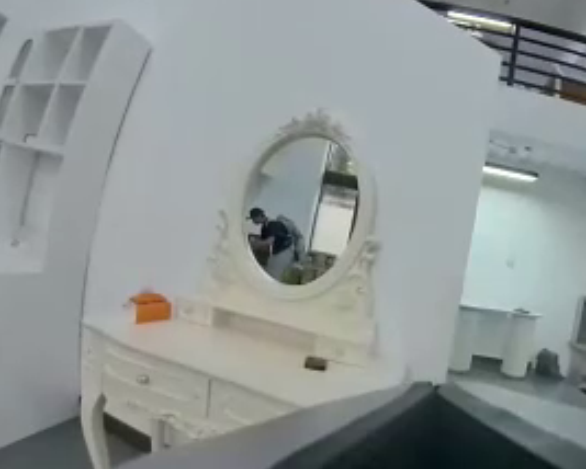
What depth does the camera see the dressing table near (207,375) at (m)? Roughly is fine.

0.9 m

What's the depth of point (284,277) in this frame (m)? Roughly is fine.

1.3 m

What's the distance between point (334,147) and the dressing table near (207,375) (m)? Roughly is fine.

0.9 m

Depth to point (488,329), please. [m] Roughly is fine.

3.3 m

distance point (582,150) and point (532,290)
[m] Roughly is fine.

1.9 m

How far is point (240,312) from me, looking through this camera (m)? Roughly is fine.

1.2 m

